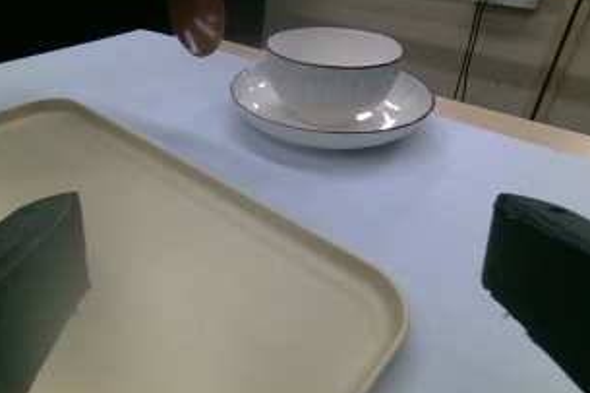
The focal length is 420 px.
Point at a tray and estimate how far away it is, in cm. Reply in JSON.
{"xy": [236, 318], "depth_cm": 20.6}
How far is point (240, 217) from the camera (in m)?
0.270
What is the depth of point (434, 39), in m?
1.431
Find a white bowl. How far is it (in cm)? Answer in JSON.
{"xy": [333, 68], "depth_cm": 30.7}
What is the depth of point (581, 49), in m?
1.212
